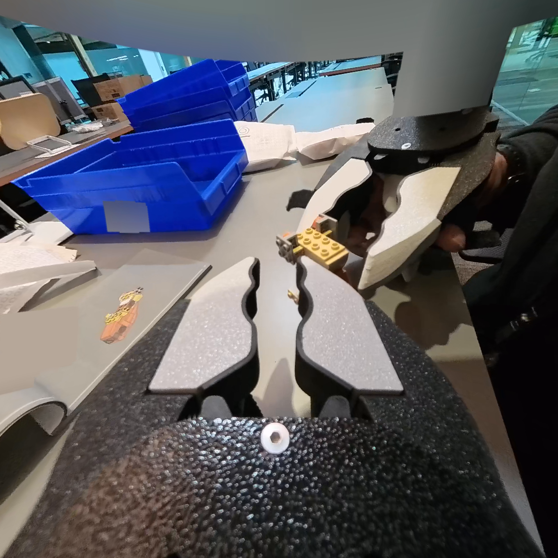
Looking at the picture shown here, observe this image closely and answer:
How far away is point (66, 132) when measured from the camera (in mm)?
1970

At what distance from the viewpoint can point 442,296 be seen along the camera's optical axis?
8.26 inches

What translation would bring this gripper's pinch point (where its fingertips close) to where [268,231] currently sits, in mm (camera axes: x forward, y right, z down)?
(186, -14, -56)

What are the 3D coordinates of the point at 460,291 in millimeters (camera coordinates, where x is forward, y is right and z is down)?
(211, 163, 11)

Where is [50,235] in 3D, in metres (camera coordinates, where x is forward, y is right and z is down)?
(0.421, -0.412, -0.078)

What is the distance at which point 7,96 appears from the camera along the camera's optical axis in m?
1.702

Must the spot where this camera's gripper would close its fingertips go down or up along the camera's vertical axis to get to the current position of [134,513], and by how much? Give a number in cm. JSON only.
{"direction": "down", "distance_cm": 5.0}

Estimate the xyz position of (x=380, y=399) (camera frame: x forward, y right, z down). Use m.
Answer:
(0.060, 0.026, 0.031)

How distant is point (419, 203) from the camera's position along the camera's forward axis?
0.135 m

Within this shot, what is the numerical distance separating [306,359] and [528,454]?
0.555 ft

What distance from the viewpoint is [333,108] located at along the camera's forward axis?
3.442ft

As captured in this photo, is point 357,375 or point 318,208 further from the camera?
point 318,208

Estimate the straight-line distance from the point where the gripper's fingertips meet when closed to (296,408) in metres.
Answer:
0.104

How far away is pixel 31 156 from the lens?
1450mm

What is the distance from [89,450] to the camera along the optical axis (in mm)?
51

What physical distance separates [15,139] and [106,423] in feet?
7.028

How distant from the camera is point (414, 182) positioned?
0.145m

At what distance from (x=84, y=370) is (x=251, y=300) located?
20.6 centimetres

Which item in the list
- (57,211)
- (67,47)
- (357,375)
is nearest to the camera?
(357,375)

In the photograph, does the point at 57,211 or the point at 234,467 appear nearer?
the point at 234,467

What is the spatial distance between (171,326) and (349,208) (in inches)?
5.83

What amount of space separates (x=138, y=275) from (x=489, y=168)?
34.3 centimetres

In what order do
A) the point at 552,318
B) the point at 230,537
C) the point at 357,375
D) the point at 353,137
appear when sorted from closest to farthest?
the point at 230,537 → the point at 357,375 → the point at 552,318 → the point at 353,137

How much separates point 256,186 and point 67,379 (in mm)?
383

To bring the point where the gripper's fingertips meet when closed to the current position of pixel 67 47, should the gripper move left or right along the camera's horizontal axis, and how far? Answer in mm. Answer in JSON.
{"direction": "left", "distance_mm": 4398}

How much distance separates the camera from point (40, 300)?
297mm
